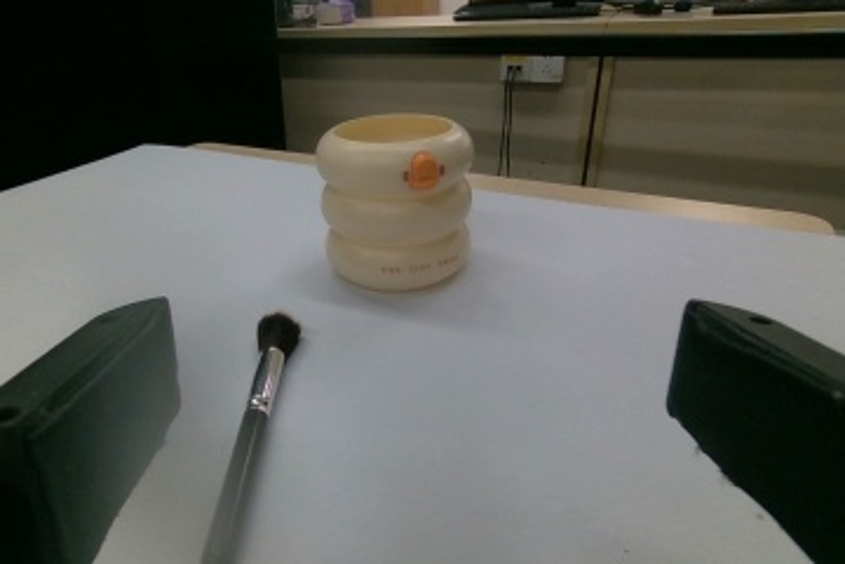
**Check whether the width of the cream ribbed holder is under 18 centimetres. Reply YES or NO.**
YES.

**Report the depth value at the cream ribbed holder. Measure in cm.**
29.8 centimetres.

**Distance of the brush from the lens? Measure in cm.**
29.3 centimetres.

